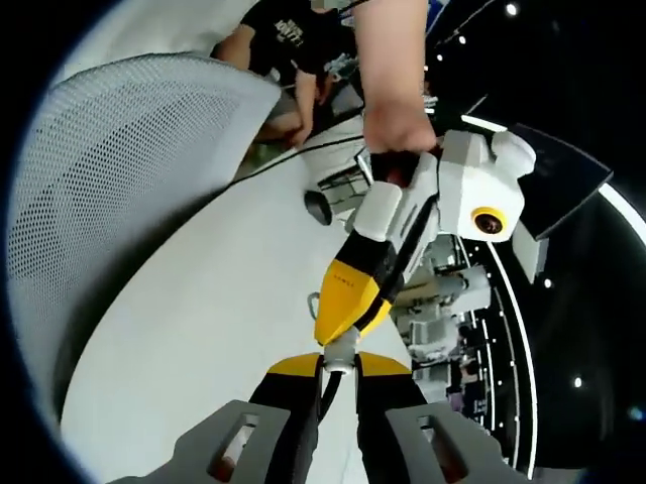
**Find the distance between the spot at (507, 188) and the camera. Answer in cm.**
Approximately 9.7 cm

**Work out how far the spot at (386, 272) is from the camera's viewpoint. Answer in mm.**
Approximately 120 mm

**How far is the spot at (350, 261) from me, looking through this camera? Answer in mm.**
Approximately 116 mm

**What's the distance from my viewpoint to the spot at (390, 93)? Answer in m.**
Approximately 0.141 m

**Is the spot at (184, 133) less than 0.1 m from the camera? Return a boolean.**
False

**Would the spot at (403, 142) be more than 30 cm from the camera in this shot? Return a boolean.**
False

